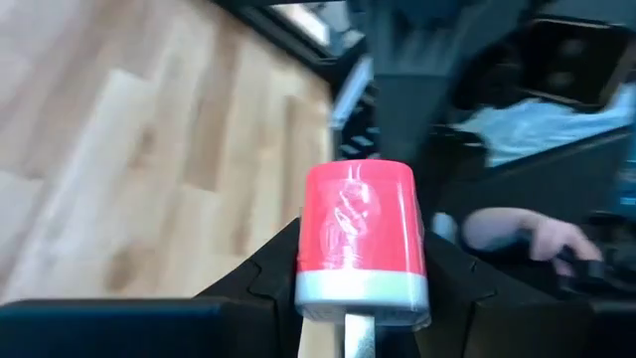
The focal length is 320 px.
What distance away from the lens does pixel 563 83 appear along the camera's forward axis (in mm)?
165

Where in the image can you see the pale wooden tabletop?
[129, 149]

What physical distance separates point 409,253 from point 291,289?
0.092 ft

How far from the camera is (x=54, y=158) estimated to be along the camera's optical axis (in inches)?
10.48

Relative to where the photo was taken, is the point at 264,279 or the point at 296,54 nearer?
the point at 264,279

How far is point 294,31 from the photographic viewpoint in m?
0.600

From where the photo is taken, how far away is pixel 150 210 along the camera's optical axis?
304 millimetres

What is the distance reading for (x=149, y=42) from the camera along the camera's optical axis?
38.1cm

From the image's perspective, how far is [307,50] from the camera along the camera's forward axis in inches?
24.30

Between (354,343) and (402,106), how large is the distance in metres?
0.086

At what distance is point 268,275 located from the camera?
0.067m

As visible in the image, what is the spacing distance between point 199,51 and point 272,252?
1.417 ft

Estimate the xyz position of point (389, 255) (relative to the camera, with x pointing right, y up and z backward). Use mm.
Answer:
(15, -16, -71)

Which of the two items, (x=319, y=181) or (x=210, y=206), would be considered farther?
(x=210, y=206)

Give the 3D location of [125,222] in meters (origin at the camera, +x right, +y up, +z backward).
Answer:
(-0.173, -0.036, -0.285)

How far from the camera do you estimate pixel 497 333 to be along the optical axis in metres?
0.052

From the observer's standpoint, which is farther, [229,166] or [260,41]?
[260,41]

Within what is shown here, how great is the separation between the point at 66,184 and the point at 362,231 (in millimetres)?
292
